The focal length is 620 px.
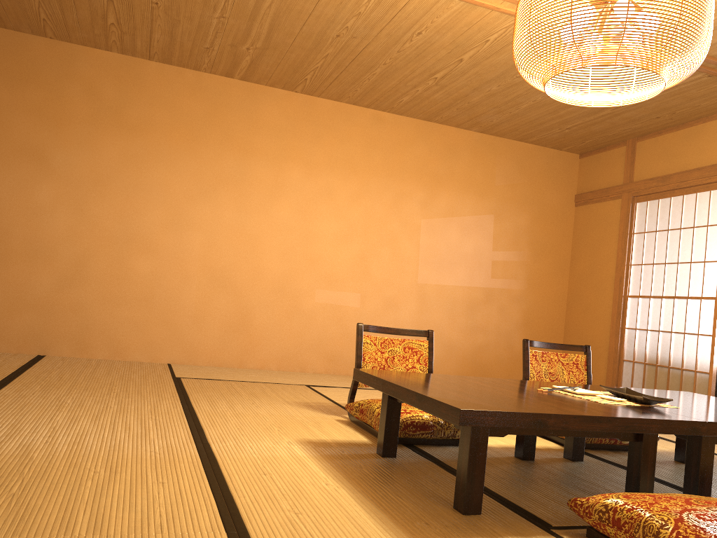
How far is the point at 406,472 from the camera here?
246 cm

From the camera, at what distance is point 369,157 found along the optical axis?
582 cm

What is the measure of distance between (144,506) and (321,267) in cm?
397

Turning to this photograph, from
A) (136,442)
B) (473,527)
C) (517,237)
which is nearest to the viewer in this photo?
(473,527)

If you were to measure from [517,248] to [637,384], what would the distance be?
11.3ft

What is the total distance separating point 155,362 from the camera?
5177mm

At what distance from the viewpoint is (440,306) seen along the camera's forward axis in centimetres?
606

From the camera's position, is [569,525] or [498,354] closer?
[569,525]

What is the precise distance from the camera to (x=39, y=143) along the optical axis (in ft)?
16.1

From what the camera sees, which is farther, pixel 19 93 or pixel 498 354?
pixel 498 354

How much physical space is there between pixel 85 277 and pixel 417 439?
3287mm

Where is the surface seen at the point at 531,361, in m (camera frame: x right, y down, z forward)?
(1.09, 0.50, 3.90)

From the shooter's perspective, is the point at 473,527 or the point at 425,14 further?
the point at 425,14

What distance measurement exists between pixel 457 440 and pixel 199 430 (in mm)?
1248

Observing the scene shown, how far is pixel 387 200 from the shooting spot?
231 inches

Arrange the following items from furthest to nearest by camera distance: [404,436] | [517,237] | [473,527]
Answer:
[517,237] > [404,436] > [473,527]

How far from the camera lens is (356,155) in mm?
5778

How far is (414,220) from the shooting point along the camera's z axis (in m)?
5.97

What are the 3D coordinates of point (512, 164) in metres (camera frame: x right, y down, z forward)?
(1.58, -1.19, 6.34)

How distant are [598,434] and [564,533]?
0.43 metres

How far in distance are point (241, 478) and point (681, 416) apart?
161 centimetres

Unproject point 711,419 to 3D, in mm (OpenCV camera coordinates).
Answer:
(1304, 509, 2292)

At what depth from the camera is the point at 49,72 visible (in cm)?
493
